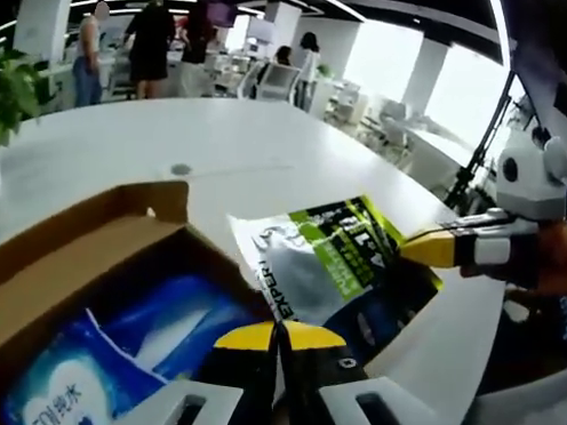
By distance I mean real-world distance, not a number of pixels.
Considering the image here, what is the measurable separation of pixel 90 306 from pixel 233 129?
613mm

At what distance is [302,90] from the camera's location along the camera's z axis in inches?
129.93

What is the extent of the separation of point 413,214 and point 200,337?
1.775ft

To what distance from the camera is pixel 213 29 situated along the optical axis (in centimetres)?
213.3

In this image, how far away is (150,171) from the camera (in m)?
0.395

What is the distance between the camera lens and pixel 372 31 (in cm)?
420.1

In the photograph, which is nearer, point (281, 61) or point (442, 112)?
point (281, 61)

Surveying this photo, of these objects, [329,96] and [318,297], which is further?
[329,96]

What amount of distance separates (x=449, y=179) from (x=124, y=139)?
2337 millimetres

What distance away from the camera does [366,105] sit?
172.42 inches

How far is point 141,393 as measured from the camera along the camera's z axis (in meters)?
0.100

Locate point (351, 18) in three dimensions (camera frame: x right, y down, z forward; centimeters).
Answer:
(168.7, -478.8, 438.3)

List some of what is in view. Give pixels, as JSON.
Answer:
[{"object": "shoe box", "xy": [33, 269]}]

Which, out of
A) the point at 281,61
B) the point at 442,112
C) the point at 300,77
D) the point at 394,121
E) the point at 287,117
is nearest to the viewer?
the point at 287,117

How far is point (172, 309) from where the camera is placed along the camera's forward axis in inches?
6.43

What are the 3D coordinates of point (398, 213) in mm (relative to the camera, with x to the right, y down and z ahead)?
(263, 1, 512)

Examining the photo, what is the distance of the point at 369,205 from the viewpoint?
0.216 metres

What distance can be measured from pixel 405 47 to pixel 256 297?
5749 millimetres
